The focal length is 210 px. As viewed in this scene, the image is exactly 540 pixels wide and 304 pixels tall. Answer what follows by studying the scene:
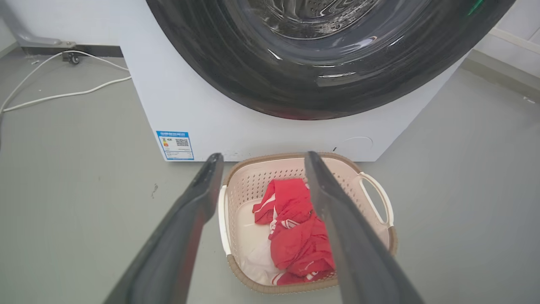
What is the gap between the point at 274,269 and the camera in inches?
16.61

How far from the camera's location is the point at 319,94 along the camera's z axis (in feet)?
1.27

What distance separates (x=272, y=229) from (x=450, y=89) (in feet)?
4.15

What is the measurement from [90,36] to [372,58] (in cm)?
110.7

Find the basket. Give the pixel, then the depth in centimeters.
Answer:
[253,185], 49.7 centimeters

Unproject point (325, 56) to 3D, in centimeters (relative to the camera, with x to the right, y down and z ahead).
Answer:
(10.2, -16.2, 36.9)

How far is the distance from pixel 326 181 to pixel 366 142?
1.779 ft

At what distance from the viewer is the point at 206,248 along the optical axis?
45.4cm

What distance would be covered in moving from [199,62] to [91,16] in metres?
0.86

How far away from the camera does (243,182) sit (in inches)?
18.52

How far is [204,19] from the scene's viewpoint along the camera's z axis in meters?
0.28

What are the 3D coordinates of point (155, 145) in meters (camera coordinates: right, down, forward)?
(-0.343, -0.002, 0.620)

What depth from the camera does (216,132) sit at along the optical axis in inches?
18.99

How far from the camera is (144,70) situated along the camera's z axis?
0.35m

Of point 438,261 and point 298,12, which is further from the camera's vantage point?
point 438,261

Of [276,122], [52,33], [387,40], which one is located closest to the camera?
[387,40]

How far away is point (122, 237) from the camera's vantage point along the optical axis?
0.45 meters

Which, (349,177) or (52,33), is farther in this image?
(52,33)
